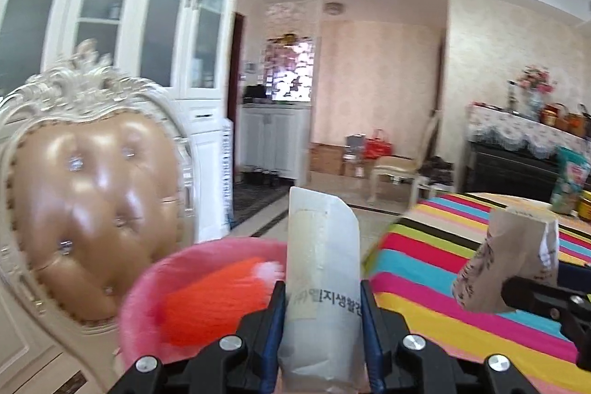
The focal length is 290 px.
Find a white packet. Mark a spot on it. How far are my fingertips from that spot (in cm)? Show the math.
Where the fingertips would meet: pixel (322, 293), depth ≈ 13.1 cm
White packet: pixel (320, 350), depth ≈ 8.4 cm
Ahead = object depth - fingertip depth = 8.4 - 13.1 = -4.7 cm
Right of the fingertips ≈ -0.1 cm
Down from the fingertips ≈ 0.7 cm
Distance = √(ahead² + right² + down²) = √((-4.7)² + (-0.1)² + 0.7²) = 4.8 cm
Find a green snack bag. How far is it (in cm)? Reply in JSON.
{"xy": [564, 198], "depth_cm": 73.4}
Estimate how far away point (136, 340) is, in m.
0.179
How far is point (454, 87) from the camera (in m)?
2.396
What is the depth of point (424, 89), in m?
3.582
